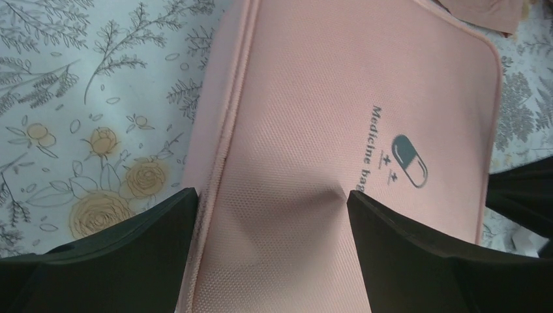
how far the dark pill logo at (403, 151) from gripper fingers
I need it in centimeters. Close to 9.5 centimeters.
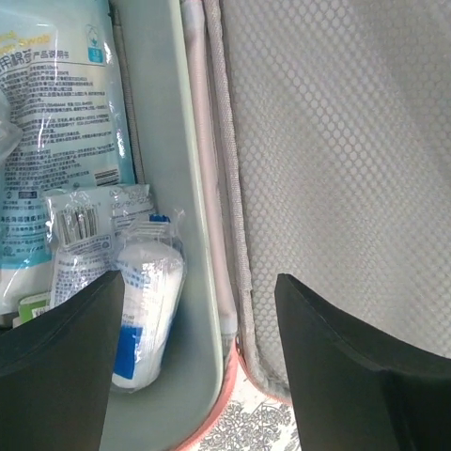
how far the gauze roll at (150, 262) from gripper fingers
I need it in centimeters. Close to 5.4 centimeters.
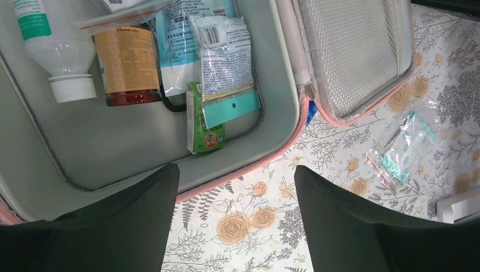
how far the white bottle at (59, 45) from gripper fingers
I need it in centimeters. Close to 15.7 centimeters.
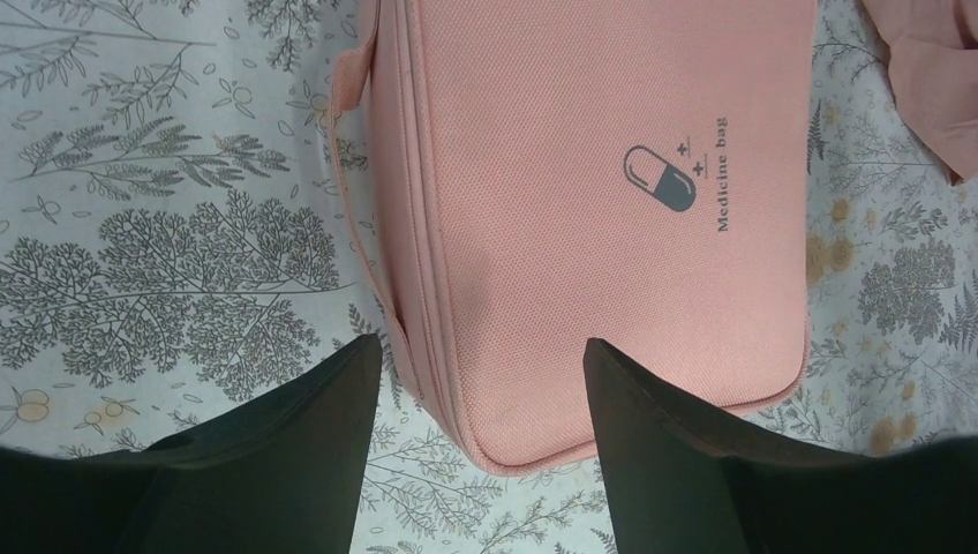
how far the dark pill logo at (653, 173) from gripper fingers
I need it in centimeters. Close to 11.7 centimeters.
